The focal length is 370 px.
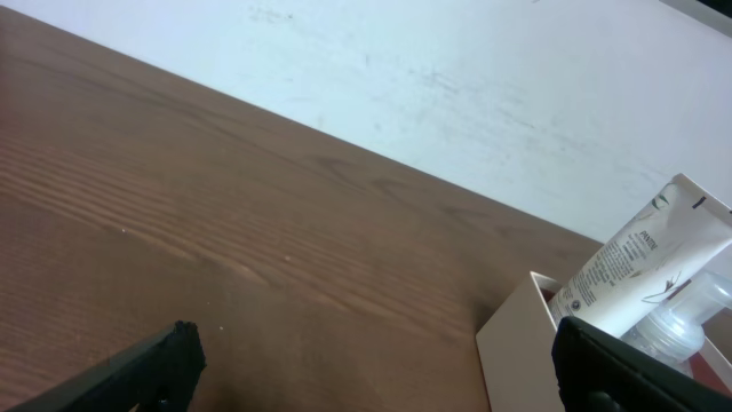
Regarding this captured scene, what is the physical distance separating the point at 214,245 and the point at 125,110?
247 mm

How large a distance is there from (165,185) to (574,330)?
14.88 inches

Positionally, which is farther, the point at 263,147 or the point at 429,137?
the point at 429,137

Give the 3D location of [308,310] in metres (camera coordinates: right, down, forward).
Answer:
(-0.051, 0.087, 0.310)

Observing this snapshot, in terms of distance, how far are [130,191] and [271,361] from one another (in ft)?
0.688

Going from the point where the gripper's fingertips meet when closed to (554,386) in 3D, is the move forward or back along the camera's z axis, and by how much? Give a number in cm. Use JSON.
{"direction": "forward", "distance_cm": 14.8}

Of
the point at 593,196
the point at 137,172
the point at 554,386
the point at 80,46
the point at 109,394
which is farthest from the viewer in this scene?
the point at 593,196

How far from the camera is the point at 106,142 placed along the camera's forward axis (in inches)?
15.05

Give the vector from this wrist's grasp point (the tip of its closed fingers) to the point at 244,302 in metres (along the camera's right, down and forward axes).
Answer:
(-0.097, 0.042, 0.197)

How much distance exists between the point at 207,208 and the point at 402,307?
0.211 meters

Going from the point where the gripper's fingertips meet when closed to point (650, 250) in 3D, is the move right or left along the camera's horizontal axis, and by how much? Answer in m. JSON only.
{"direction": "right", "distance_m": 0.180}

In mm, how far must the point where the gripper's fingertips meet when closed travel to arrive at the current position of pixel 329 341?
214

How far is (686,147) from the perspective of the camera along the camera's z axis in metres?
0.585

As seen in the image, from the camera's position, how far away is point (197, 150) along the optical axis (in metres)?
0.433

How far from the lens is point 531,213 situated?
670 mm

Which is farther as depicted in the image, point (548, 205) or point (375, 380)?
point (548, 205)

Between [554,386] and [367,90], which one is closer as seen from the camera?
[554,386]

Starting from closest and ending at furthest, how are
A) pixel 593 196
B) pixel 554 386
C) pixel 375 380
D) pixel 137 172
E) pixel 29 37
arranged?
pixel 554 386
pixel 375 380
pixel 137 172
pixel 29 37
pixel 593 196

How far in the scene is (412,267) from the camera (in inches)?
16.21

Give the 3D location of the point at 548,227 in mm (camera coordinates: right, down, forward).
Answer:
(316, 36, 652)

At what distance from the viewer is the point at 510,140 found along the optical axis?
1.965 feet

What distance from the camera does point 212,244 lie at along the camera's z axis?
327 mm

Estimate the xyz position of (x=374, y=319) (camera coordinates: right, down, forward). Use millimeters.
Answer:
(5, 100, 329)

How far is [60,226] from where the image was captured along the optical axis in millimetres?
283

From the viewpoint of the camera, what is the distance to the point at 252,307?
0.957 ft

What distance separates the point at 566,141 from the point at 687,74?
177mm

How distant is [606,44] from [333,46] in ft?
1.268
